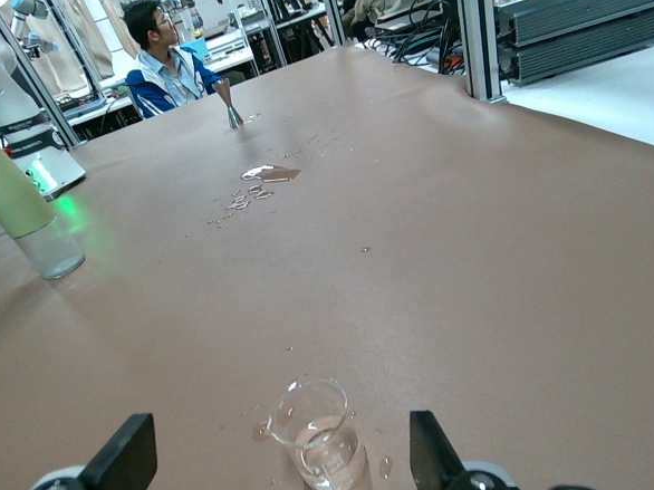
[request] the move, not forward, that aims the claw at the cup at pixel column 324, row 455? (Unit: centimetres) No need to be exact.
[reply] right 2, down 7
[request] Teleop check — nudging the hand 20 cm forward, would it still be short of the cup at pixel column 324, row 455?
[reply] no
